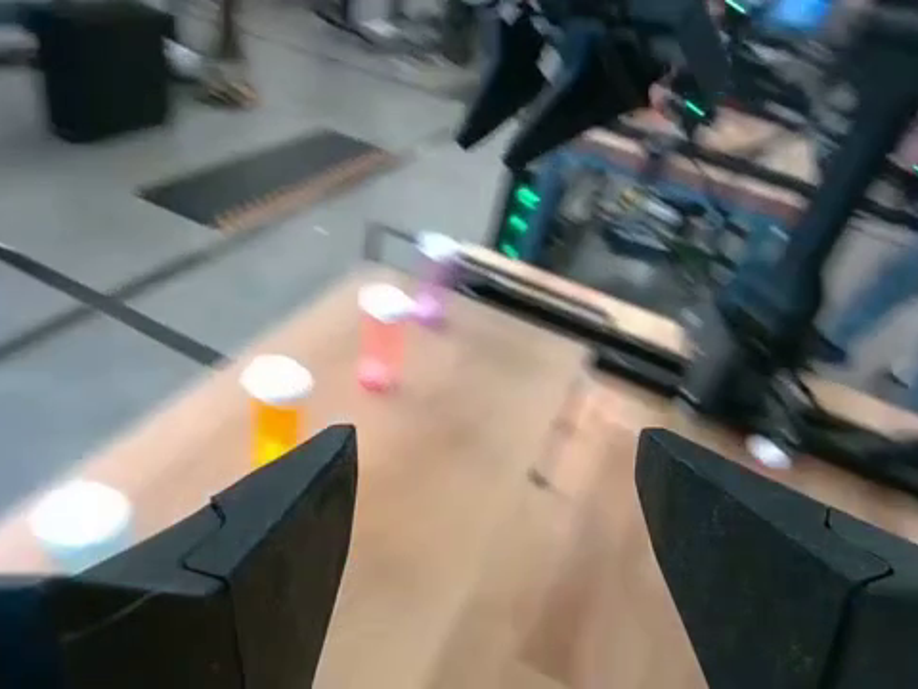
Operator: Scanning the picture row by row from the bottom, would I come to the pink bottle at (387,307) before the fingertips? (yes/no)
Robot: No
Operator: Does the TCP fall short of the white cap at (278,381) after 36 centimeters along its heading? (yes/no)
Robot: No
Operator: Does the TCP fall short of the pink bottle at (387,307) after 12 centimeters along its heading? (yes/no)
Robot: Yes
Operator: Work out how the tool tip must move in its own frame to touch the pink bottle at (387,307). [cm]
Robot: 5.0 centimeters to the left, 4.6 centimeters down and 25.6 centimeters forward
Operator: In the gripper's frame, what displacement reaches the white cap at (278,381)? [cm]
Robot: 9.3 centimeters to the left, 5.8 centimeters down and 17.2 centimeters forward
